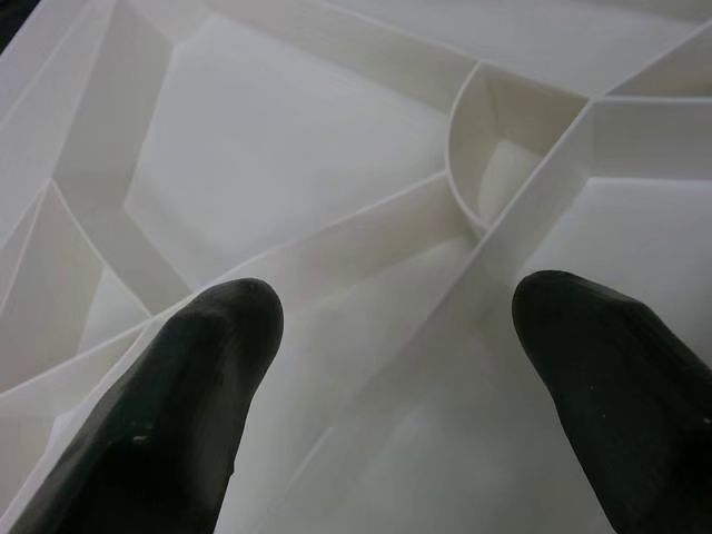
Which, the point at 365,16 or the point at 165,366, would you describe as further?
the point at 365,16

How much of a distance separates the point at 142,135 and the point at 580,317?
20.4 centimetres

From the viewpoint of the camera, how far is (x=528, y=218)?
0.365ft

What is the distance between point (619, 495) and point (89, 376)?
0.155 m

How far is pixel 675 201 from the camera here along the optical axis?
0.109m

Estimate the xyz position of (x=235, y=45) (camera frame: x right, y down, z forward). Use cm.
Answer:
(-5.5, -9.9, 20.3)

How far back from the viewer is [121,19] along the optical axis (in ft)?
0.705

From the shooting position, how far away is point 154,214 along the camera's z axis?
189 millimetres

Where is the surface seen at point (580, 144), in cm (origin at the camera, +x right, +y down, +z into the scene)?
(5.3, -2.9, 10.7)

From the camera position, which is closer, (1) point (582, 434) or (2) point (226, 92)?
(1) point (582, 434)

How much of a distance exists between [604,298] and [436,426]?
0.051 m

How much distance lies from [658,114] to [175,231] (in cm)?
16.2

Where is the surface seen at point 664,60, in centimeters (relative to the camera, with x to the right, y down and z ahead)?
(7.2, -4.8, 10.6)

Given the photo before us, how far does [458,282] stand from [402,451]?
1.72 inches

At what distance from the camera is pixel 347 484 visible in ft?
0.366

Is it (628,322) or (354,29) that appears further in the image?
(354,29)

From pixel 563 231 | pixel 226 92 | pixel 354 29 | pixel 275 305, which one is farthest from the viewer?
pixel 226 92

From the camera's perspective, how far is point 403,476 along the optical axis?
108mm

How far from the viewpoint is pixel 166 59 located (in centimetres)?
21.9

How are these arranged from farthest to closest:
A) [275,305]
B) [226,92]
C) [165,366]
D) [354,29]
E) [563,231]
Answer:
[226,92], [354,29], [563,231], [275,305], [165,366]

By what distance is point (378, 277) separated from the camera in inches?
5.29

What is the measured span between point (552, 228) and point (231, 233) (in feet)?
0.355

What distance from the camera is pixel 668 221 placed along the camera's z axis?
10.9cm
